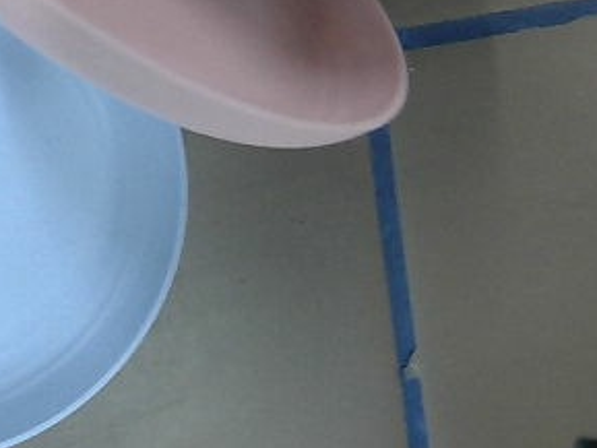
How far away from the viewer does the point at [496, 275] sit? Use centimetres. 45.4 cm.
How far away from the viewer does the point at [158, 347] sit? Use centimetres. 42.2 cm.
How far away from the viewer does the point at [93, 46] sit? Use centimetres. 21.6 cm.
How far away from the viewer does the point at [158, 67] sit? Use centimetres. 22.2 cm.
How far away from the viewer does the point at [405, 25] sit? Use centimetres. 41.0 cm.
How far away from the viewer does the point at [106, 75] sit? Use centimetres. 22.3 cm.
How far is the point at [469, 201] from me, looking through this camera? Use centimetres. 44.0 cm.
